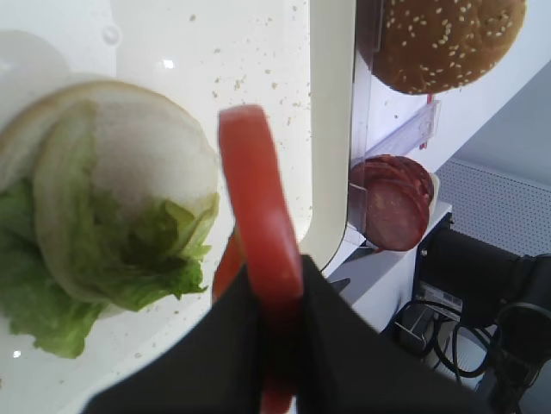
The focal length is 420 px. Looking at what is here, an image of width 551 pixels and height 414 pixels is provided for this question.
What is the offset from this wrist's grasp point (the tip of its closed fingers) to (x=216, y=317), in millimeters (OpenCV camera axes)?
(-13, -2, -39)

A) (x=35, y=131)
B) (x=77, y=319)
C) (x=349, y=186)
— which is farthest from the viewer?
(x=349, y=186)

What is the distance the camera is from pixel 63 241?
0.424 feet

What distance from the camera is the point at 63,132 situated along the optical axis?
0.130 m

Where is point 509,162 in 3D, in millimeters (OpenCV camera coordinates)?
(915, -95, 1672)

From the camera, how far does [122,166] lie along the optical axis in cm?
15.3

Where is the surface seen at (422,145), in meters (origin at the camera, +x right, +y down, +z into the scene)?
(0.149, -0.042, 0.433)

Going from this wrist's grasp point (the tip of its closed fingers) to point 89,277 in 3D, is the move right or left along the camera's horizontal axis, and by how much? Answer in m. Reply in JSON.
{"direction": "left", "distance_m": 0.062}

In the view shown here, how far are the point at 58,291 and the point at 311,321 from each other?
0.104m

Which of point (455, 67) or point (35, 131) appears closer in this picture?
point (35, 131)

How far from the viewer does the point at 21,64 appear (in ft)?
0.437

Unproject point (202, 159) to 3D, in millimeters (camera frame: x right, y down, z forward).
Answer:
(-32, -12, 183)

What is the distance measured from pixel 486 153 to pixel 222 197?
1746 mm

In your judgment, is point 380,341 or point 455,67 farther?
point 455,67

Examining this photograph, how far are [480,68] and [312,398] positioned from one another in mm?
208

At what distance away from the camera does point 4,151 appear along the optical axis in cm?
12.8

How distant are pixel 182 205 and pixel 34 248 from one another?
0.061 meters

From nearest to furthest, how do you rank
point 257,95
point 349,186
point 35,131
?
point 35,131 → point 257,95 → point 349,186

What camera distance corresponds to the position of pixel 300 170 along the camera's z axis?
0.276 meters

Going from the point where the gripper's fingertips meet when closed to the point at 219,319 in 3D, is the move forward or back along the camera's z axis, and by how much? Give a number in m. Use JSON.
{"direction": "back", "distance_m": 0.039}

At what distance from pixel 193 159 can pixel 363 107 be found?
4.82 inches

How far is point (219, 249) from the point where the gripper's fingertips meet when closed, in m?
0.122

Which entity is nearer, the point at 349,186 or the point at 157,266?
the point at 157,266

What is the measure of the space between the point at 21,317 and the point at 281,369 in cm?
9.7

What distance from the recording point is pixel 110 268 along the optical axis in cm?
14.3

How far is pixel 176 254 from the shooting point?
17.4 centimetres

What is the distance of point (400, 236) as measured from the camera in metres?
0.290
